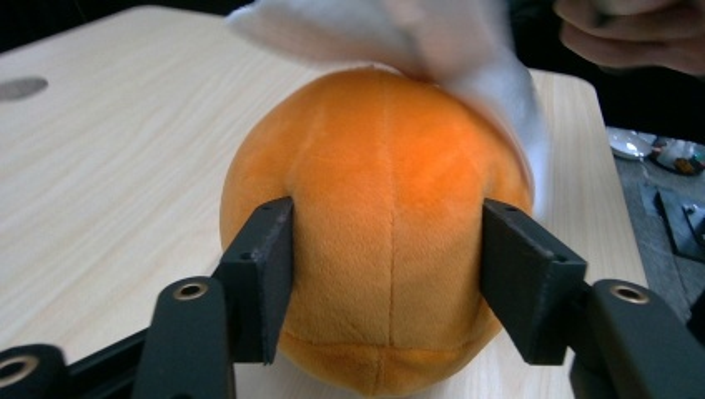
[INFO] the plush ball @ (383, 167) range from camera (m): 0.086
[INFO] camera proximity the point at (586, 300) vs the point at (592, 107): point at (586, 300)
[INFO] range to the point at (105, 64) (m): 0.377
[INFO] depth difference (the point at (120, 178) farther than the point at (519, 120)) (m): 0.134
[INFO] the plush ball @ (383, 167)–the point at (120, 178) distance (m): 0.230
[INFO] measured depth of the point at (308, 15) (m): 0.100
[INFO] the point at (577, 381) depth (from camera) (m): 0.070
